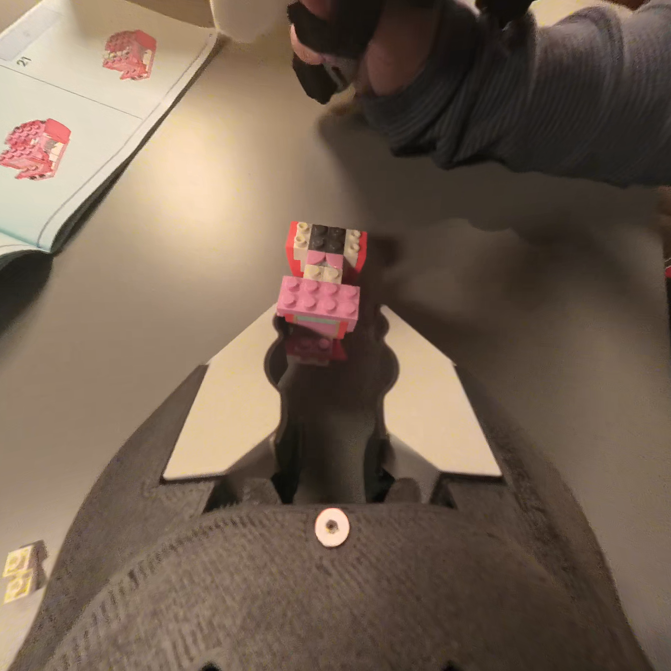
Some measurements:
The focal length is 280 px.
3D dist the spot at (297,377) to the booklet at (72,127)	20.7 cm
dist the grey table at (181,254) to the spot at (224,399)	11.3 cm
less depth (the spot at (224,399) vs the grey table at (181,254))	the spot at (224,399)
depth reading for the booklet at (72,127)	17.2 cm
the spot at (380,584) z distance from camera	4.4 cm
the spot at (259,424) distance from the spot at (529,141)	22.3 cm
